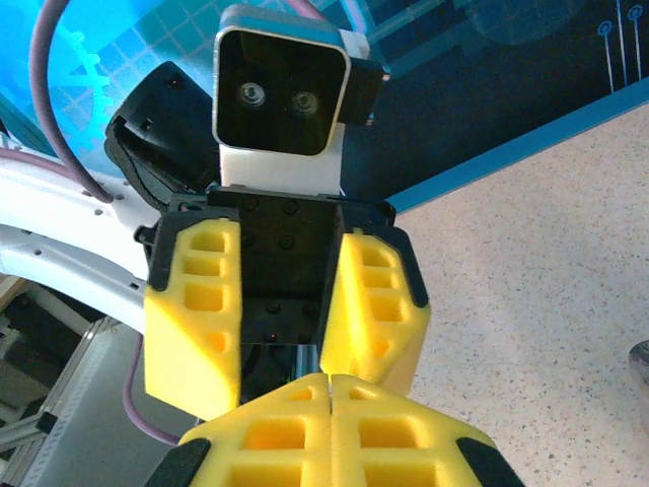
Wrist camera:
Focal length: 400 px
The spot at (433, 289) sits 48 cm from the camera.
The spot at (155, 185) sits 23 cm from the camera.
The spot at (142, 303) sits 37 cm from the camera.
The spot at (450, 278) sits 47 cm from the camera.
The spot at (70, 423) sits 66 cm from the camera.
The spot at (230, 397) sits 9 cm from the camera.
